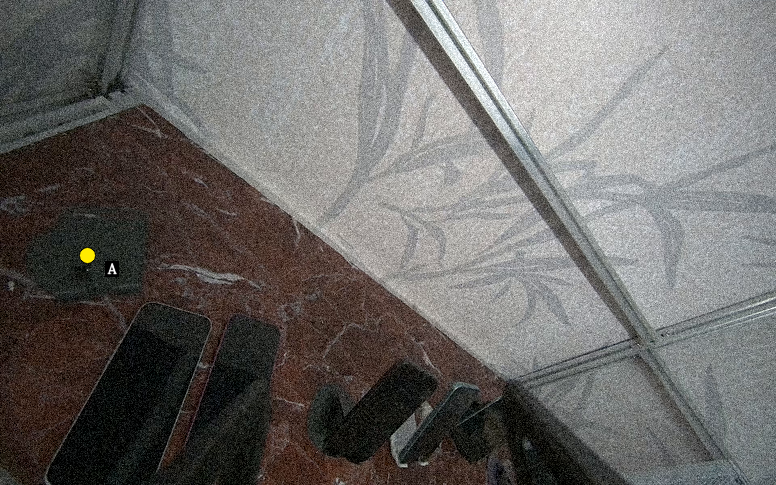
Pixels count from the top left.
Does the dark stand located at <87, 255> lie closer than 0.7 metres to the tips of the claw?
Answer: yes
